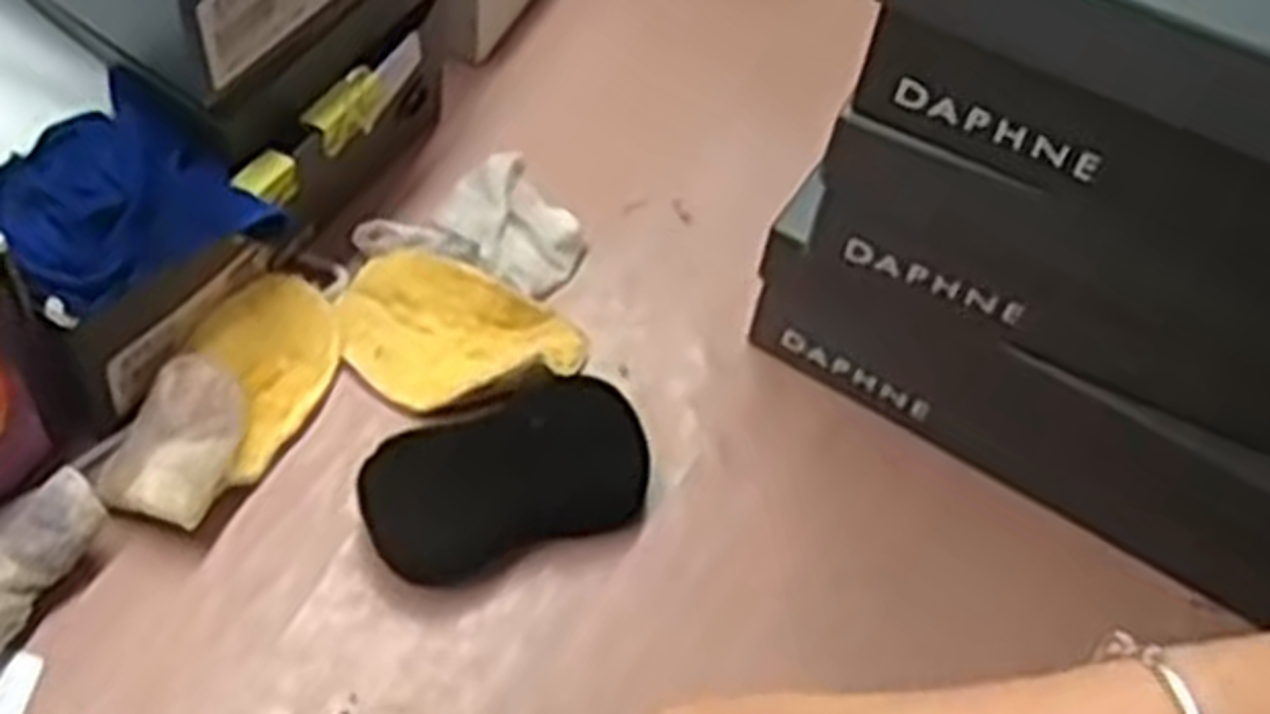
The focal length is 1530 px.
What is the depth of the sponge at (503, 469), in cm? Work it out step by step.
Edges: (364, 527), (645, 431)
Real span ≈ 13.1 cm
Apparent span = √((645 − 364)² + (527 − 431)²) = 297 px
Depth = focal length × real span ÷ apparent span = 1530 × 13.1 ÷ 297 = 67.5 cm
